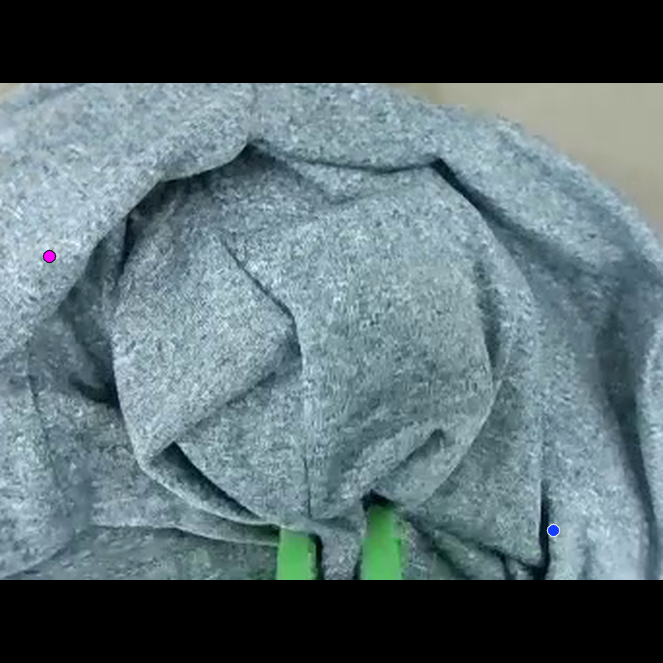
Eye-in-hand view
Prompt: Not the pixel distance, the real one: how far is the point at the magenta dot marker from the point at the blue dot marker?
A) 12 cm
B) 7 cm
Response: A)

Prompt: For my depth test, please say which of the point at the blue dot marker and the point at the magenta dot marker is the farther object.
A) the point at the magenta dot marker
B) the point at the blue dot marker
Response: B)

